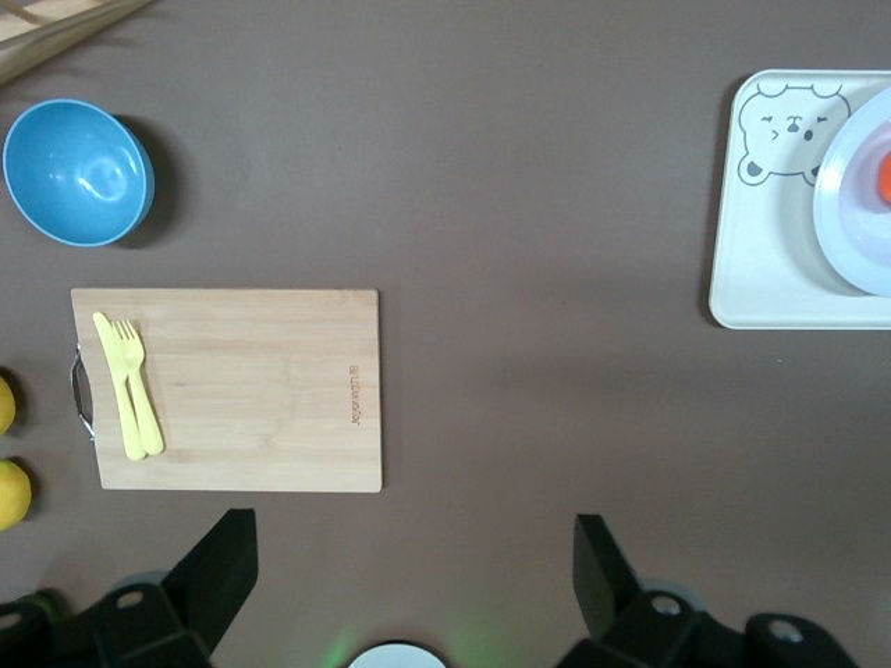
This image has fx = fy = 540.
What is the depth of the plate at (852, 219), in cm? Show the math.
Actual size ≈ 17.5 cm
Opposite edges: (852, 116), (852, 284)
Apparent size = 284 - 116 = 168 px
Distance from the camera = focal length · actual size / apparent size = 540 · 17.5 / 168 = 56.2 cm
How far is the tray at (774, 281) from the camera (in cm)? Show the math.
Actual size ≈ 27.0 cm
Opposite edges: (800, 70), (800, 329)
Apparent size = 329 - 70 = 259 px
Distance from the camera = focal length · actual size / apparent size = 540 · 27.0 / 259 = 56.3 cm
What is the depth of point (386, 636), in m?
0.691
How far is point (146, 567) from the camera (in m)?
0.665
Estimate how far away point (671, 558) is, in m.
0.668
